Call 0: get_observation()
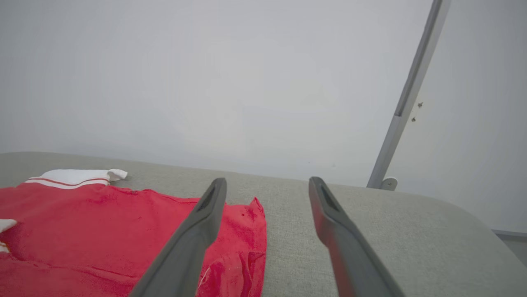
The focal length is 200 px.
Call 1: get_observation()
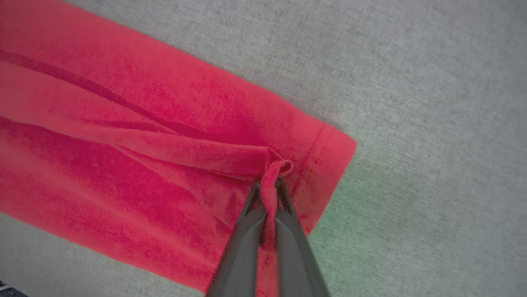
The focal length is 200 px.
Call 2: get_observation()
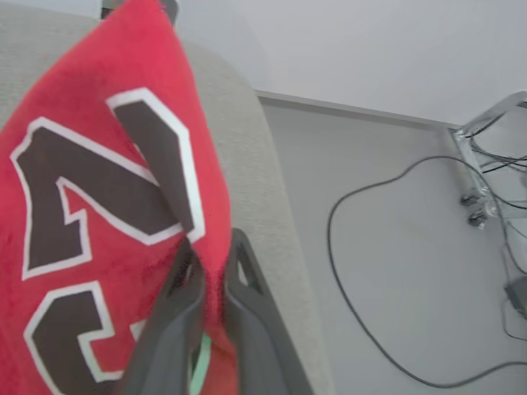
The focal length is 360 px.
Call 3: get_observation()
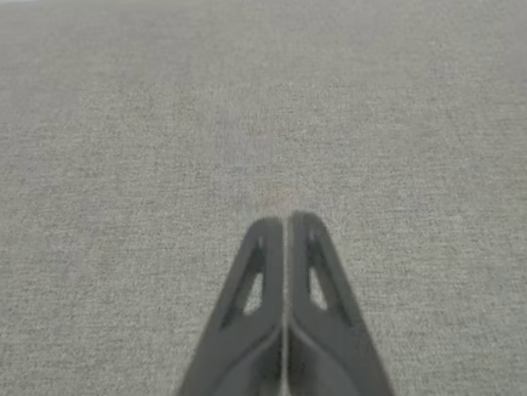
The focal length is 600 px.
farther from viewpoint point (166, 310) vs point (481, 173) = point (481, 173)
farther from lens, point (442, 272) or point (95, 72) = point (95, 72)
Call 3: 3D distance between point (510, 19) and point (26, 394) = 30.8 cm
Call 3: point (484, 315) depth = 19.5 cm
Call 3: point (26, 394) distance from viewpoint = 18.8 cm
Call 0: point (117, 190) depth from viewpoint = 31.4 cm
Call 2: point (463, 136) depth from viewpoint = 101.6 cm
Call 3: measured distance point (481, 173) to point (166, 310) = 13.2 cm
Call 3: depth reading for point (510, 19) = 33.7 cm
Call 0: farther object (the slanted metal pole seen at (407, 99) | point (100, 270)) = the slanted metal pole seen at (407, 99)
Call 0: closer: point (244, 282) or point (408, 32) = point (244, 282)
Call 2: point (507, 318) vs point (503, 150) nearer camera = point (507, 318)
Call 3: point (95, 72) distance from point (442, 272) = 20.2 cm
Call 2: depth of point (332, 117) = 89.0 cm
